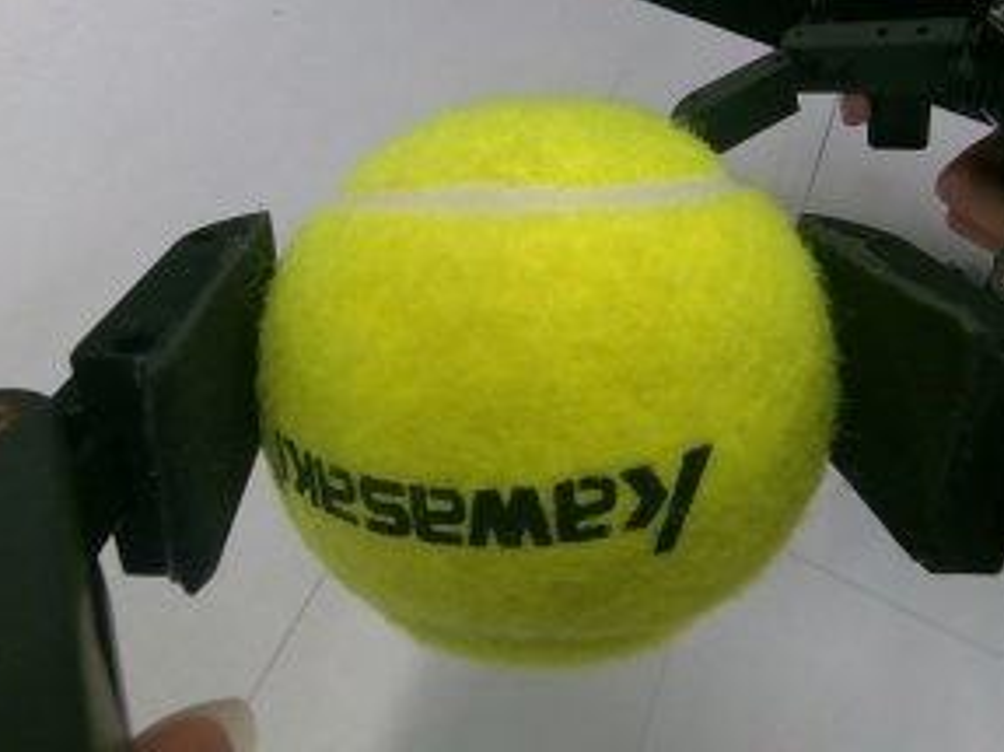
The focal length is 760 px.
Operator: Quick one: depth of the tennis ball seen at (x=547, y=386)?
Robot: Around 7.1cm
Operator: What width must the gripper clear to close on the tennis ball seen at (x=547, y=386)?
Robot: Around 6.5cm
